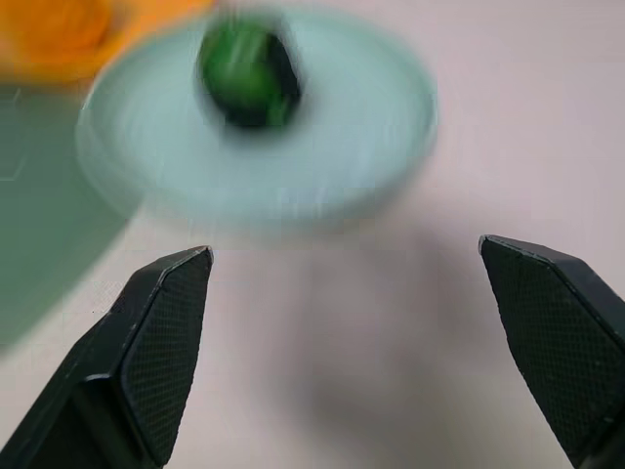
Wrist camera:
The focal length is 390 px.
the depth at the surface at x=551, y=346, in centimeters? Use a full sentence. The surface at x=551, y=346 sits 7.4 centimeters from the camera.
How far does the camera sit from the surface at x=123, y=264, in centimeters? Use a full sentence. The z-distance from the camera to the surface at x=123, y=264 is 18.3 centimeters.
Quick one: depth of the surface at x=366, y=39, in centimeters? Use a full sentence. From where the picture was taken, the surface at x=366, y=39 is about 27.5 centimeters away.
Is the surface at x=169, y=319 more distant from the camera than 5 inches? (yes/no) No
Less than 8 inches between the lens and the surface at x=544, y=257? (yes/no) Yes
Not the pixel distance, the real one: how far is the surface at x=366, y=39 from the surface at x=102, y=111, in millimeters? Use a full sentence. The distance of the surface at x=366, y=39 from the surface at x=102, y=111 is about 183 millimeters.
